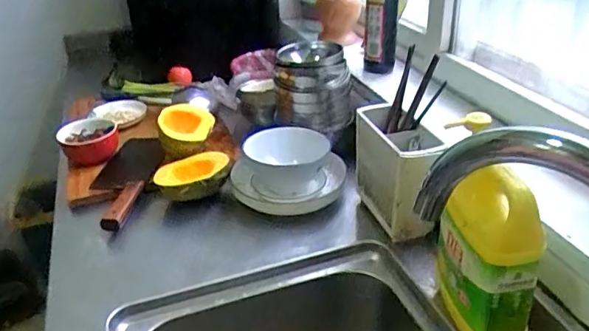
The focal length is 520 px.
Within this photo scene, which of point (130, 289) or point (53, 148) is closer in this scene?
point (130, 289)

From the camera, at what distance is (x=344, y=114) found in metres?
1.01

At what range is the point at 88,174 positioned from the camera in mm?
998

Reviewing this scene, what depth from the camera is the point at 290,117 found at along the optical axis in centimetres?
103.9

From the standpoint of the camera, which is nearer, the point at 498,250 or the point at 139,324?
the point at 498,250

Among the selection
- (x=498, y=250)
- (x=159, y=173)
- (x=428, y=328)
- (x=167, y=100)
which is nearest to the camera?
(x=498, y=250)

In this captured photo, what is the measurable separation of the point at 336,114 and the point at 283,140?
4.57 inches

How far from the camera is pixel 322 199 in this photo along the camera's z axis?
0.91m

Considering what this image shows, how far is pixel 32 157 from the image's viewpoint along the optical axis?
5.856ft

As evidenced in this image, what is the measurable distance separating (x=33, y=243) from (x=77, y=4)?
84.6 cm

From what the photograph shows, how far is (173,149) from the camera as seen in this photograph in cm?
100.2

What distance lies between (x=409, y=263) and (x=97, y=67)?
4.188ft

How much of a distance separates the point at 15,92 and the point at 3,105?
0.198 ft

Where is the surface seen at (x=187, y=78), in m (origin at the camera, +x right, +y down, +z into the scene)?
(-0.266, -0.216, 1.298)

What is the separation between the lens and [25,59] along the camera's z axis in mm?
1711

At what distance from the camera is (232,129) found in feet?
4.15

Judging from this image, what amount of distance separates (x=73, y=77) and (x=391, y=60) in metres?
1.12

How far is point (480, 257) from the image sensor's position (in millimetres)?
571

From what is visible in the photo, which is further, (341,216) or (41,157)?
(41,157)

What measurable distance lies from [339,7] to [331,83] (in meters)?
0.16

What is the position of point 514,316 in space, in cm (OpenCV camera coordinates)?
(24.6, 16.9, 58.2)

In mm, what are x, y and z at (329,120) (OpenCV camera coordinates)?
(67, -87, 1001)

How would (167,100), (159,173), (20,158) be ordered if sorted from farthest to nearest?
(20,158), (167,100), (159,173)
